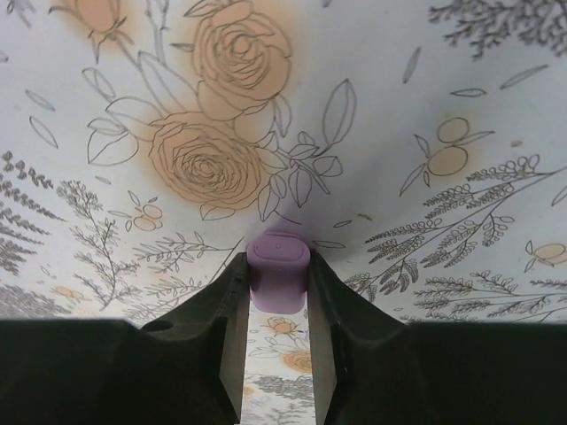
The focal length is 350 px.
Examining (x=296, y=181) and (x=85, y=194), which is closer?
(x=296, y=181)

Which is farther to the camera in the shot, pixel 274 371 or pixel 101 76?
pixel 274 371

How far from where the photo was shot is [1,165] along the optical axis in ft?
0.440

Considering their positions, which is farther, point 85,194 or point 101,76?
point 85,194

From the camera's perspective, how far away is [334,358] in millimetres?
64

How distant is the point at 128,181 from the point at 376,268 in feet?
0.347

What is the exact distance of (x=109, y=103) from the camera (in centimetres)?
10.6

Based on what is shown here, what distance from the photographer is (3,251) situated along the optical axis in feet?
0.607

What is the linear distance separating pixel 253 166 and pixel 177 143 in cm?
2.6

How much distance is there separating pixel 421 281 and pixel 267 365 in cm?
14.7

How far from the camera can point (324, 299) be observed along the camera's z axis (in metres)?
0.093

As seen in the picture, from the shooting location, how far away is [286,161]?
0.370ft

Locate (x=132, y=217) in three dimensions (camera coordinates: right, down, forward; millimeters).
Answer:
(-64, 0, 146)

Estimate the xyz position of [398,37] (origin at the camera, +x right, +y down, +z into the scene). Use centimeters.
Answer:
(2.7, -4.2, 8.1)

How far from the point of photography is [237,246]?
0.151 meters

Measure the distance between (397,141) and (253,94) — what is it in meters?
0.044

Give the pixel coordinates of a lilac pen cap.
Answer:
(278,272)

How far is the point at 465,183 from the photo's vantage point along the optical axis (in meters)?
0.109
